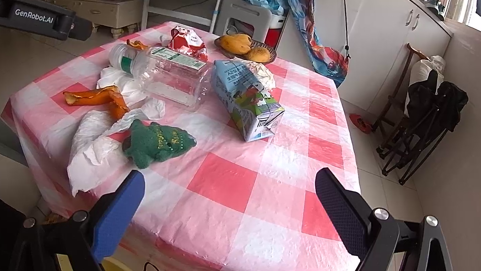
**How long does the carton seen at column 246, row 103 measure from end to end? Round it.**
About 12 cm.

